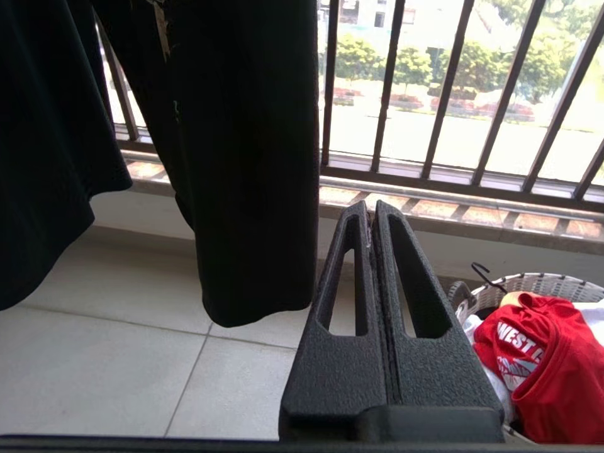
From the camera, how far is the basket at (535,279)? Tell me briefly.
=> Roughly 74.8 cm.
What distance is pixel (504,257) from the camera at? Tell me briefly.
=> Pixel (504,257) sits about 98.9 cm away.
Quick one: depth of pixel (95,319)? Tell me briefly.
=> About 105.9 cm.
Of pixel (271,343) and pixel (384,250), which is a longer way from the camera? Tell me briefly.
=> It would be pixel (271,343).
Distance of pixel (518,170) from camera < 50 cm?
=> No.
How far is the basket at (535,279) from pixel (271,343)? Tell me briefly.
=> Around 61.3 cm, point to point.
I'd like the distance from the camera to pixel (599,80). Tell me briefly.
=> Its depth is about 80.4 cm.
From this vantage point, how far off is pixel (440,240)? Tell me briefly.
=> Its depth is about 99.1 cm.
